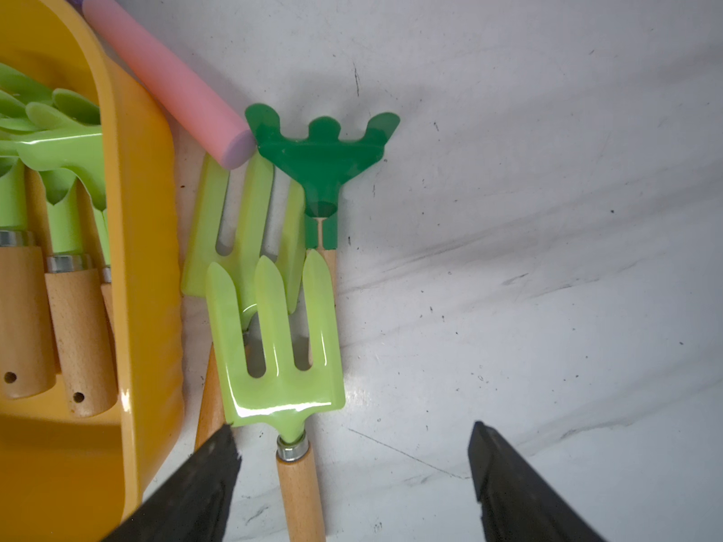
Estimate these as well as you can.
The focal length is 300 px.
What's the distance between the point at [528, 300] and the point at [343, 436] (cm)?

14.6 cm

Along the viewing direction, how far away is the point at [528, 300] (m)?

0.195 m

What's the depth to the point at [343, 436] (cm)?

20.2 cm

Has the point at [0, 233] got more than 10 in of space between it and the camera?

no

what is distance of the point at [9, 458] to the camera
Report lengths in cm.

18.6 cm

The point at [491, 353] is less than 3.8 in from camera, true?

no

